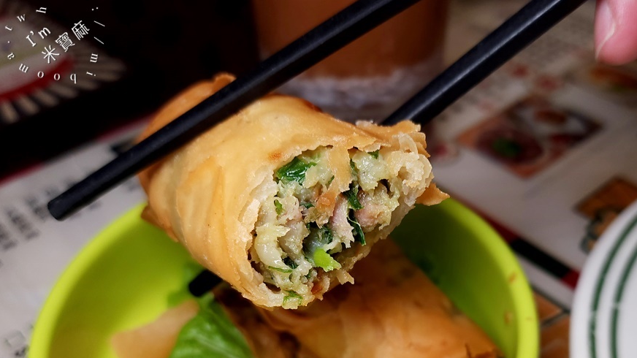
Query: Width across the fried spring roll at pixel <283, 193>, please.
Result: 0.041 m
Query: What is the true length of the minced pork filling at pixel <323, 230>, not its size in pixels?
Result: 0.039 m
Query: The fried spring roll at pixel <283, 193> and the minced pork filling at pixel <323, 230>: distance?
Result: 0.011 m
